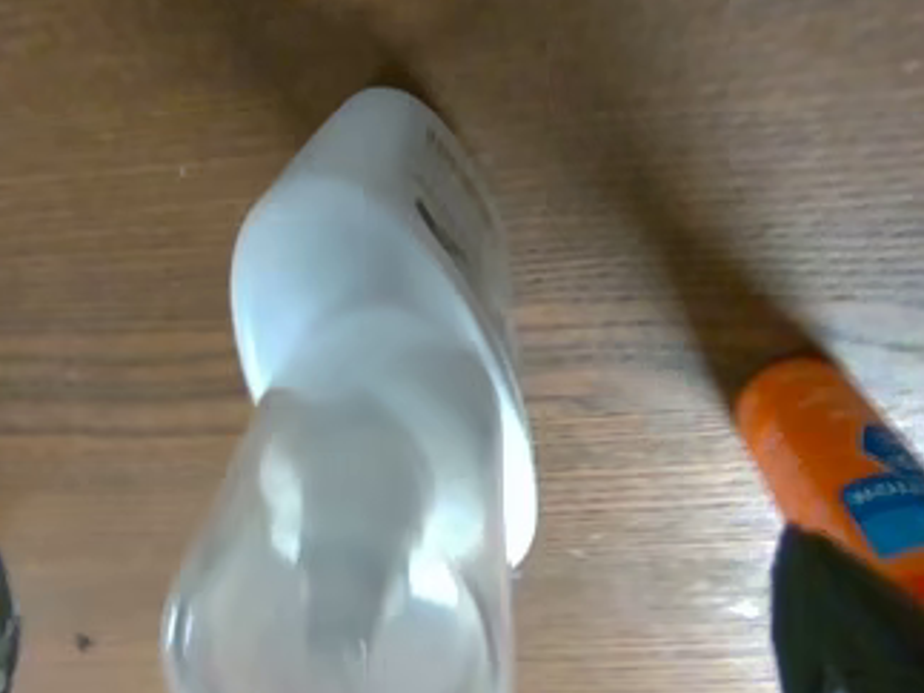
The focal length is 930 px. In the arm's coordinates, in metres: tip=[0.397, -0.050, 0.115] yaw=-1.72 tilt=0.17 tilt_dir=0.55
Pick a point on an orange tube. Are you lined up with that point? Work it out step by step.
Orange tube: pixel (856, 491)
Where the gripper would land: (416, 255)
Gap right in the picture ≈ 0.081 m
Gap up in the picture ≈ -0.025 m
Picture right, in the arm's axes = (cos(yaw), sin(yaw)) = (cos(-1.72), sin(-1.72)) = (-0.149, -0.989)
Picture up, in the arm's axes = (-sin(yaw), cos(yaw)) = (0.989, -0.149)
Move = gap right * picture right + gap up * picture up = 0.081 * (-0.149, -0.989) + (-0.025) * (0.989, -0.149) = (-0.037, -0.076) m
Target = tip + move = (0.397, -0.050) + (-0.037, -0.076) = (0.360, -0.126) m
Length of the move = sqrt((-0.037)^2 + (-0.076)^2) = 0.085 m
Lined up (within 0.02 m)? 0.085 >= 0.02, so no
